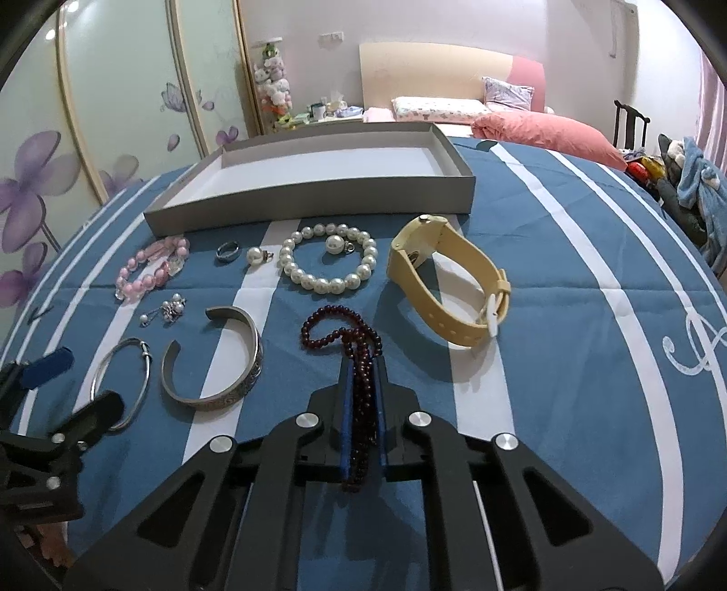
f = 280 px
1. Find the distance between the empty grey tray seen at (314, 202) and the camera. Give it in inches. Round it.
It's roughly 9 inches from the lens.
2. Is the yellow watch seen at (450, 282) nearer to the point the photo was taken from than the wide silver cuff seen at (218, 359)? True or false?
False
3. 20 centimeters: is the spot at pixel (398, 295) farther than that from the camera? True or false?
False
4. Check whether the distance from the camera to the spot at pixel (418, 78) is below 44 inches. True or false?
False
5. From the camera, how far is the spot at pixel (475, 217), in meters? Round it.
It's roughly 0.22 meters from the lens.
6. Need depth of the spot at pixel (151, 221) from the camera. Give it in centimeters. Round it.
Close to 23 centimeters.
